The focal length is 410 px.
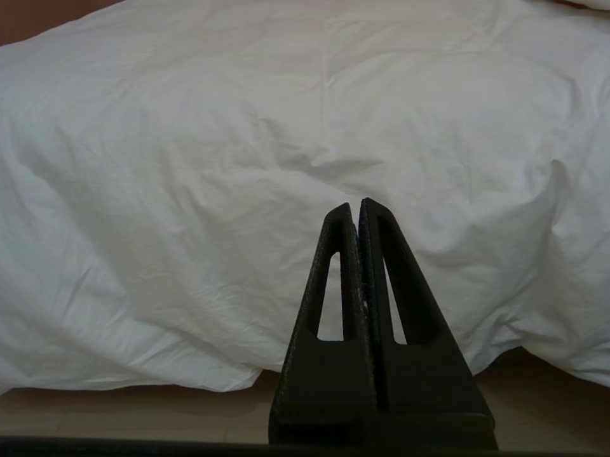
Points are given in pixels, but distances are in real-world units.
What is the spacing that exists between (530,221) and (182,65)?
51.9 cm

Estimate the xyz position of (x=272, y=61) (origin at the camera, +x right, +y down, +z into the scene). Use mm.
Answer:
(-49, -255, 638)

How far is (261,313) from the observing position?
1.795 ft

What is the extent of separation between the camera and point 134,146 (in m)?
0.525

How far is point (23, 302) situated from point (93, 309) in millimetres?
92

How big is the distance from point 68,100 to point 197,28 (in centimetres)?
40.7

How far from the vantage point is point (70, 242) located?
558 millimetres

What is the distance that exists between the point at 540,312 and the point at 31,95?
74.1cm

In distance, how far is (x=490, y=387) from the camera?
0.815 m

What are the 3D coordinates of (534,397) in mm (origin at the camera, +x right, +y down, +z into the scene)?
(452, 333, 791)

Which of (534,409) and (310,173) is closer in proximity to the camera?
(310,173)

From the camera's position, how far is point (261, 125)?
1.706 feet

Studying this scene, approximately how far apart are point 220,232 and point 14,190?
27.8 cm

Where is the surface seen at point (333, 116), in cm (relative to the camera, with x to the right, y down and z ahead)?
(3.7, -14.1, 52.5)

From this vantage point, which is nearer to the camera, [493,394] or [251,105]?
[251,105]

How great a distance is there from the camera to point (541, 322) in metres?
0.543

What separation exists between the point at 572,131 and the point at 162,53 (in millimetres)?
624

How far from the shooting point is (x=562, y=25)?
2.283ft

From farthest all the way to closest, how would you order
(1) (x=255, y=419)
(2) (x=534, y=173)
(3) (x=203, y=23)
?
1. (3) (x=203, y=23)
2. (1) (x=255, y=419)
3. (2) (x=534, y=173)

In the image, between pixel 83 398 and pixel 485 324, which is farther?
pixel 83 398

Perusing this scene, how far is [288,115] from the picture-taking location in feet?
1.717

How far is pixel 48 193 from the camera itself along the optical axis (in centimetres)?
54.7

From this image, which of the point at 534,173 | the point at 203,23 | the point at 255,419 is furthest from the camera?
the point at 203,23
